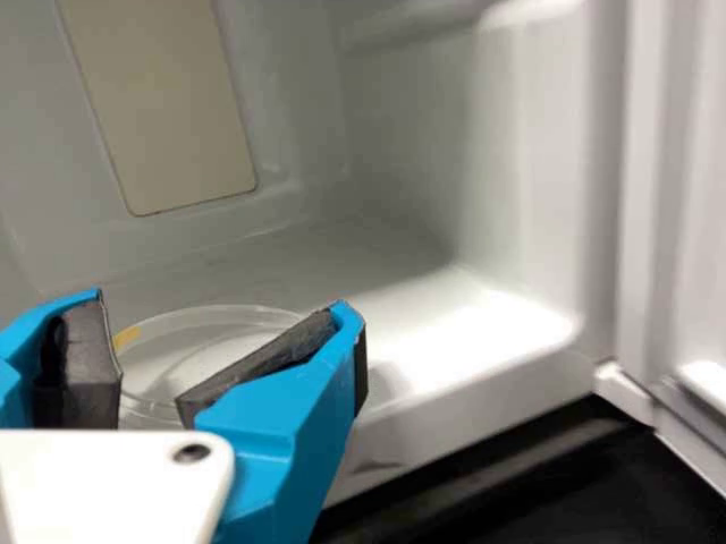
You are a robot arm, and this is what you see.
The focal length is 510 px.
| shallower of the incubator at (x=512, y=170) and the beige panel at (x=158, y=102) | the incubator |
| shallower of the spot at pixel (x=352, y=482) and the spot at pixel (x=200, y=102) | the spot at pixel (x=352, y=482) |
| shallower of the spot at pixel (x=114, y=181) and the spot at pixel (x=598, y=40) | the spot at pixel (x=598, y=40) |
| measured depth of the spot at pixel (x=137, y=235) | 41.9cm |
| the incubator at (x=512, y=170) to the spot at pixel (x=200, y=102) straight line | 26.8cm |
